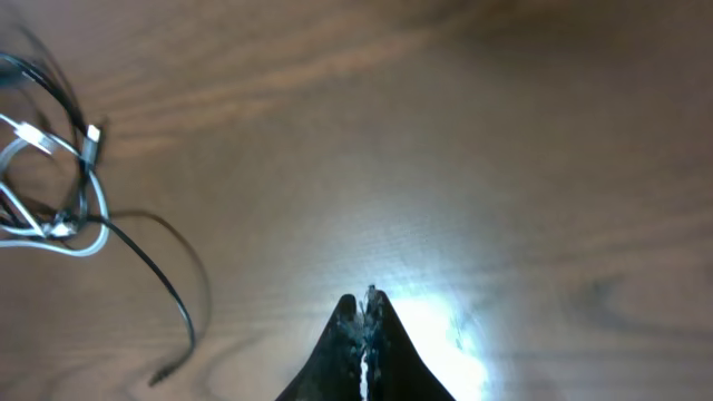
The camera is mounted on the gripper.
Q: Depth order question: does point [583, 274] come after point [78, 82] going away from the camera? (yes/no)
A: no
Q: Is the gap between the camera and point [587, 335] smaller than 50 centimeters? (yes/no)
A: yes
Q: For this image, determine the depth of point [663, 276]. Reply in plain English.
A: Estimated at 23.1 centimeters.
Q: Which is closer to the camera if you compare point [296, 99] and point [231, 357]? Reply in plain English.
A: Point [296, 99] is in front.
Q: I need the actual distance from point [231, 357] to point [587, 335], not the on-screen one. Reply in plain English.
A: ~28.6 centimeters
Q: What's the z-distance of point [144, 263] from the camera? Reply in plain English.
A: 33.3 centimeters or so.
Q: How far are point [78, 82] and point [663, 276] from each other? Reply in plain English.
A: 48.3 centimeters or so.
